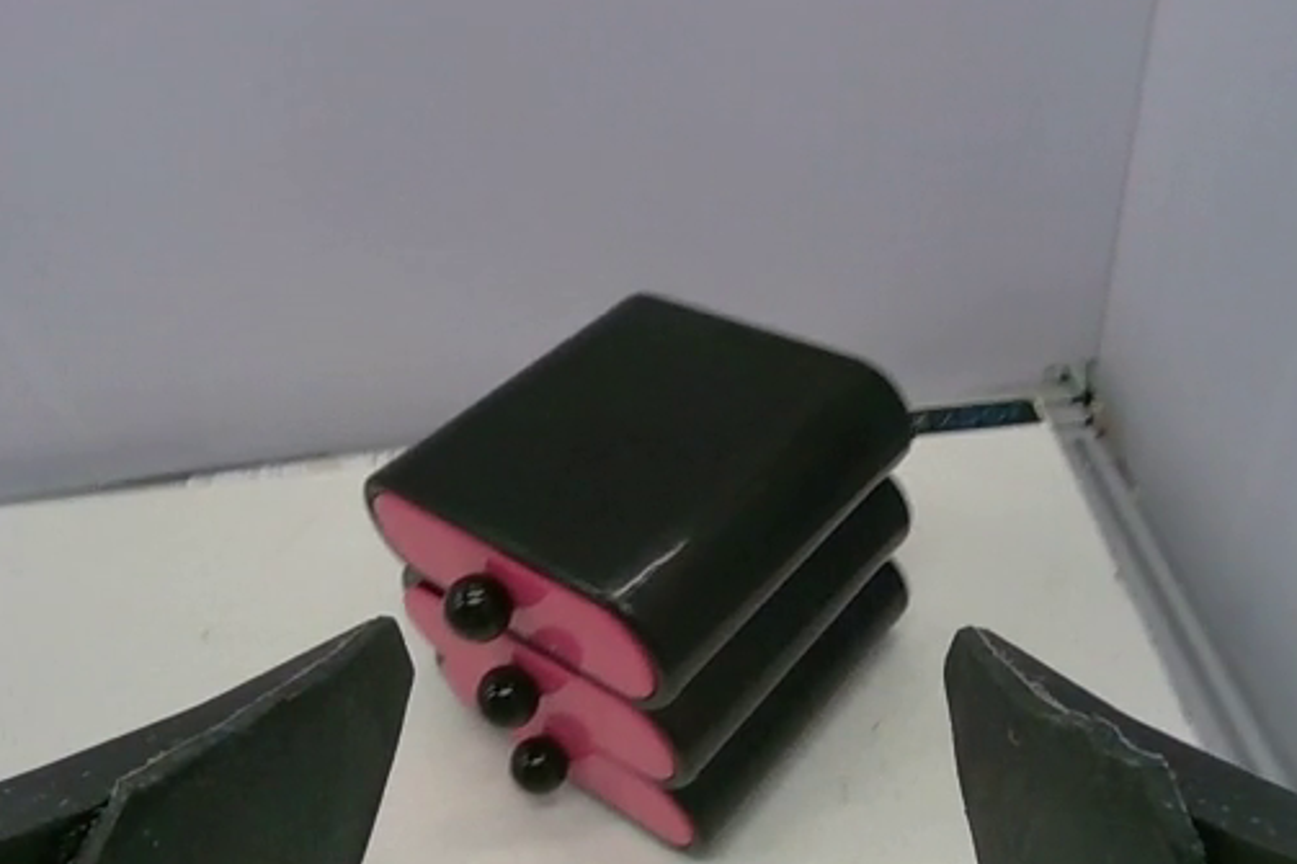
**How wide does the black knob at (475, 604) measure (inches)?**
about 1.1 inches

